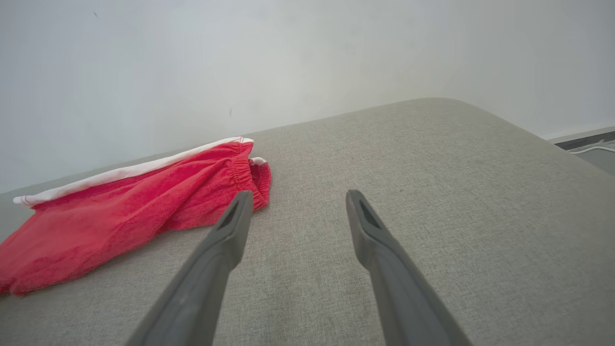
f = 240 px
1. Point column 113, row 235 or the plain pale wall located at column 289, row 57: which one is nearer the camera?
Point column 113, row 235.
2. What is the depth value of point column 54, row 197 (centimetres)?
Around 26.5 cm.
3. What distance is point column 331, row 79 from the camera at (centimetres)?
Around 53.1 cm.
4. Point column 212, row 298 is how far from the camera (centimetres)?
Around 6.7 cm.
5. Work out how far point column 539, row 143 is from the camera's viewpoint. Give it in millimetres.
Around 266 mm.
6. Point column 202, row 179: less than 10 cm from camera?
Nope.
